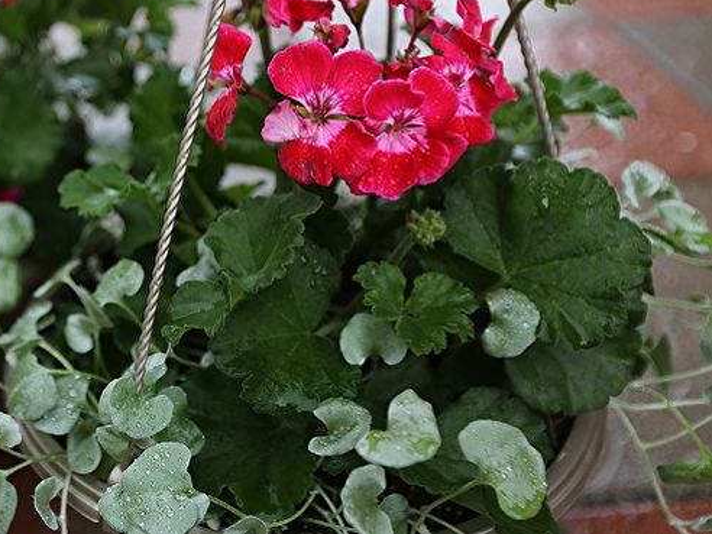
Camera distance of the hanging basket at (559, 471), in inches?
about 25.9 in
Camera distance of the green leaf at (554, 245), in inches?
about 25.8 in
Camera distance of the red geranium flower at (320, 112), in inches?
about 24.7 in
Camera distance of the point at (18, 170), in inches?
about 33.3 in
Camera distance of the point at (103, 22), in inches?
about 37.3 in
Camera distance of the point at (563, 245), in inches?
about 25.8 in
